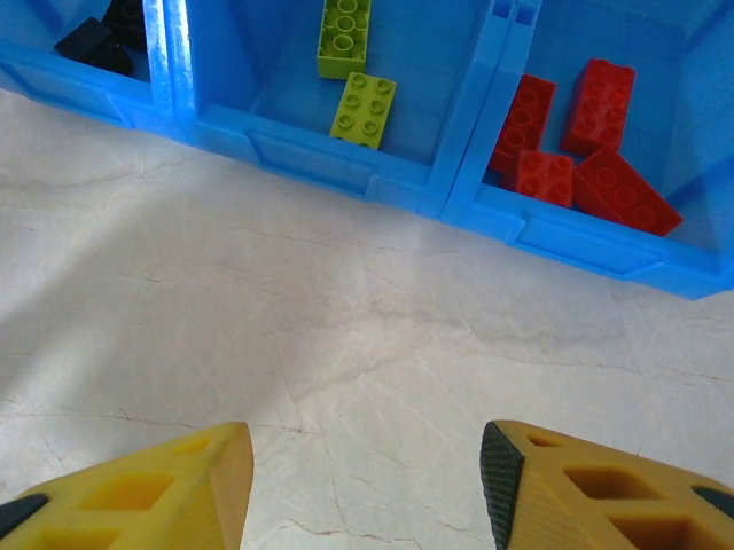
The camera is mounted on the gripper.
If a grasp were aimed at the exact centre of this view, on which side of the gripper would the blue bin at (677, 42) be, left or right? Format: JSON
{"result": "right"}
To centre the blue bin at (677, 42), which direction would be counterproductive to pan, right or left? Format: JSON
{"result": "left"}
